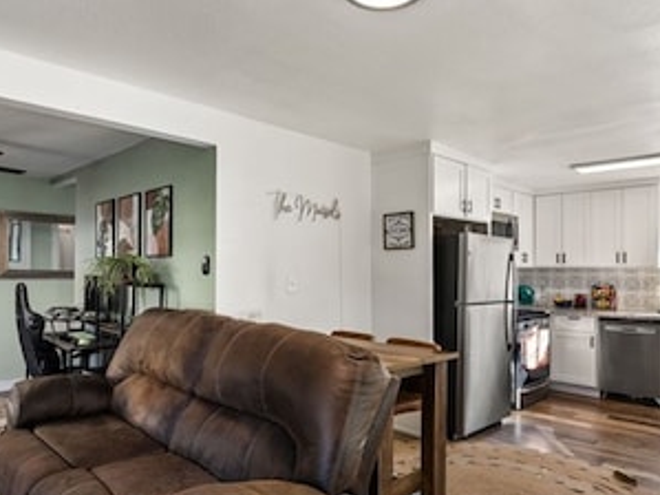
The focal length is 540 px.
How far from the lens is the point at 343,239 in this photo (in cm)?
452

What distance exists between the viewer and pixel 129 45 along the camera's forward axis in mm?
2567

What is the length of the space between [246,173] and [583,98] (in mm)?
2219

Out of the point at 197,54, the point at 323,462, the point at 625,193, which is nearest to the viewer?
the point at 323,462

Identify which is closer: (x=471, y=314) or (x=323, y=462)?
(x=323, y=462)

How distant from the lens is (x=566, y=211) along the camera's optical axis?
19.8ft

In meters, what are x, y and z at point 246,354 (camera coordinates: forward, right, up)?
(2.28, -0.35, -0.46)

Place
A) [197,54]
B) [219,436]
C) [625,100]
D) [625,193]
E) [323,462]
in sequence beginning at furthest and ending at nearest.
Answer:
[625,193]
[625,100]
[197,54]
[219,436]
[323,462]

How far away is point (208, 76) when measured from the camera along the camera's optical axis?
9.70 ft

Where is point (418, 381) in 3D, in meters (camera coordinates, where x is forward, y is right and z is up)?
(2.99, 0.50, -0.76)

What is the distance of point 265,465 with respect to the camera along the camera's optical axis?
6.46ft

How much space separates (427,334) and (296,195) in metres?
1.50

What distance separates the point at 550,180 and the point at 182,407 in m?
4.68

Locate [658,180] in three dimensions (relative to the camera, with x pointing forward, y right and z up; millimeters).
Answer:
(5437, 3400, 685)

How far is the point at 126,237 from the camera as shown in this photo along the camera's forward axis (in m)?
4.75

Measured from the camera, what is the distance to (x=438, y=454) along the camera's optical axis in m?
2.67

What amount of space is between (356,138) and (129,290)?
2.25m

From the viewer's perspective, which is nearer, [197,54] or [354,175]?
[197,54]

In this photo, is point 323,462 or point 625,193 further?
point 625,193

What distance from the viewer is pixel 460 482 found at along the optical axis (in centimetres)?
320

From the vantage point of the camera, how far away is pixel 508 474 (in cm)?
334

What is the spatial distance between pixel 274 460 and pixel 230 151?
2.29 m

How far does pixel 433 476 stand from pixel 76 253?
486cm
